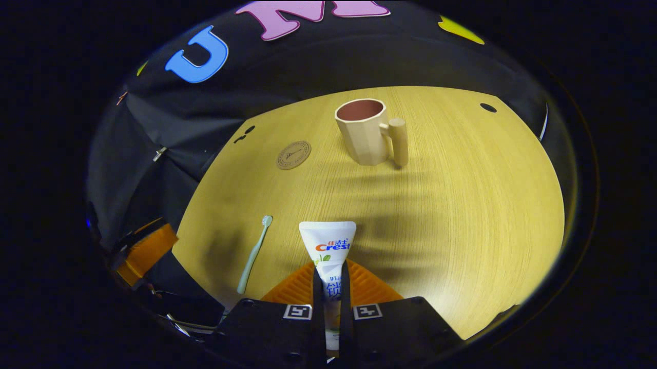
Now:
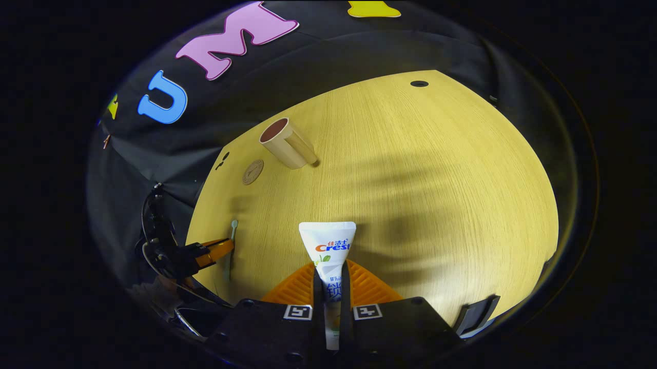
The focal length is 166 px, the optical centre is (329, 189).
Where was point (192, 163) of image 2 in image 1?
[207, 131]
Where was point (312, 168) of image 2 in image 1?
[387, 167]
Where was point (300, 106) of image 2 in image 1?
[355, 93]
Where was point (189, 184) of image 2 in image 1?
[198, 154]
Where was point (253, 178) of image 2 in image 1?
[296, 163]
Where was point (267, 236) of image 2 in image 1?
hidden
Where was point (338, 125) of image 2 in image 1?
[413, 126]
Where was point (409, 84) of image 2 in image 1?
[476, 105]
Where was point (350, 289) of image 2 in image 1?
on the gripper
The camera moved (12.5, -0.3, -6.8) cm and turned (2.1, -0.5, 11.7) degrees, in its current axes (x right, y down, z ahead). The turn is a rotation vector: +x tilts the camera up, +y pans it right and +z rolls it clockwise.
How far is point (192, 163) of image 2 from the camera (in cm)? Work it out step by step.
Match in image 1: (207, 131)
Lens distortion: too large to triangulate
Depth ≈ 76.1 cm
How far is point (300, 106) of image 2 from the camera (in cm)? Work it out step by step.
Match in image 1: (355, 93)
Lens distortion: too large to triangulate
Depth ≈ 53.4 cm
